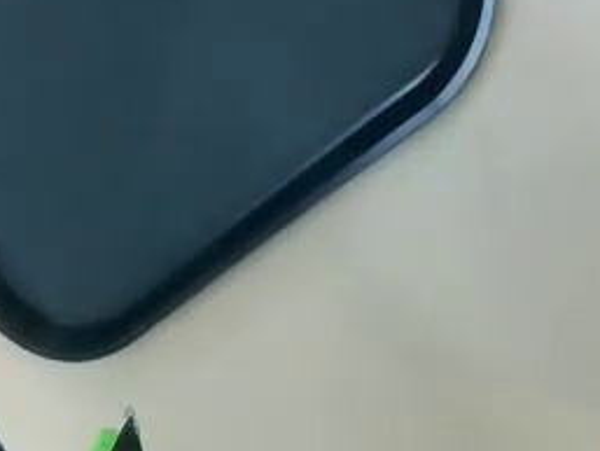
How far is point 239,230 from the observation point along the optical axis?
0.321 metres

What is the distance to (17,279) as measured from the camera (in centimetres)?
35.8

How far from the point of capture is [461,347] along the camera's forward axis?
1.007 ft

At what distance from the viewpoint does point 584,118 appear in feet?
0.930

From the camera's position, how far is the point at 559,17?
11.10 inches

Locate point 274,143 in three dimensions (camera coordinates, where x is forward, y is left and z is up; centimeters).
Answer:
(31.4, 1.0, 3.0)

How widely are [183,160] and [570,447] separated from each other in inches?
7.24

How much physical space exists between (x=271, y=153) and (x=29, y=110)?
113 mm

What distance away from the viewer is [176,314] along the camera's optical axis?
34.1cm

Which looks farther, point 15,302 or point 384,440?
point 15,302

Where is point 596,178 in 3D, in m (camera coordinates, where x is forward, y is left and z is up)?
(0.284, -0.104, 0.016)

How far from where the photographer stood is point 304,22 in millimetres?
305

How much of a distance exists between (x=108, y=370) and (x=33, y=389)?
0.043 m

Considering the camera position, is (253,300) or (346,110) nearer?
(346,110)

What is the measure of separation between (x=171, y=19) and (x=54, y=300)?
128 mm

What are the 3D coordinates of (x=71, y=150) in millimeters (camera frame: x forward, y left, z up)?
(343, 95, 31)

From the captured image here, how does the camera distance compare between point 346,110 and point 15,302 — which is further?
point 15,302

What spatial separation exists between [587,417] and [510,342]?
0.041 metres

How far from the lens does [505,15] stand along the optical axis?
0.288 m

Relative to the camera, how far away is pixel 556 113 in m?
0.286

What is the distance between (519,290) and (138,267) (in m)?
0.150
